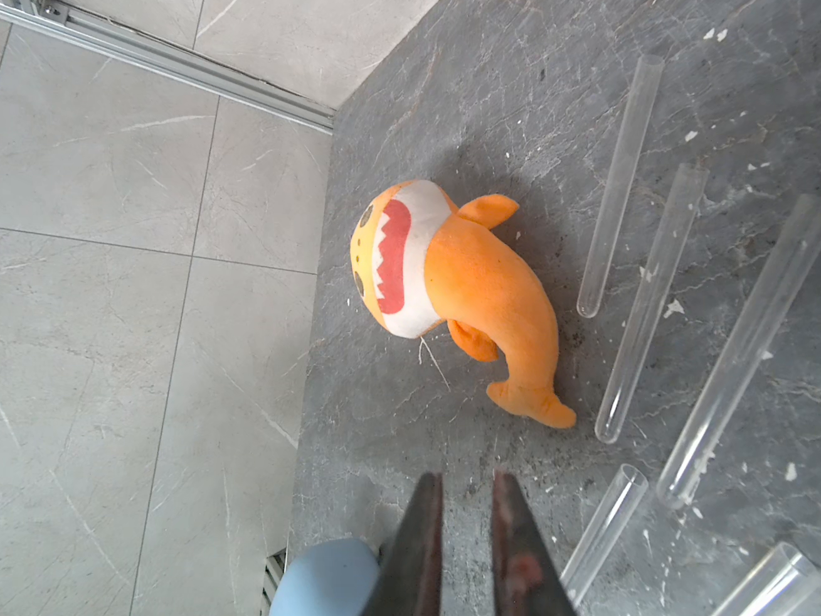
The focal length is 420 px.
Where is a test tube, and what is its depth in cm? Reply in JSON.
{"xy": [815, 215], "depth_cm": 17.9}
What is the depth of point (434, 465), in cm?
37.6
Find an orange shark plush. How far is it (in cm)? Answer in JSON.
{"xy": [434, 270], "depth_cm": 29.1}
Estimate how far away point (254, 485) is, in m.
0.664
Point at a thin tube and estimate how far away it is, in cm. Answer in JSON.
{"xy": [689, 178], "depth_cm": 22.8}
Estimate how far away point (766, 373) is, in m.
0.189
